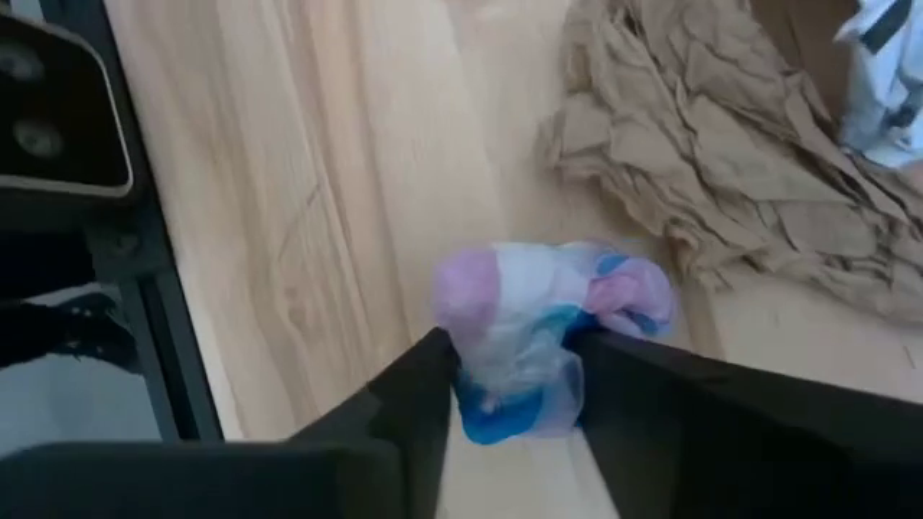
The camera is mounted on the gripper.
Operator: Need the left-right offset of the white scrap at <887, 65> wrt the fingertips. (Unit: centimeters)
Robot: Something like 6.9 cm right.
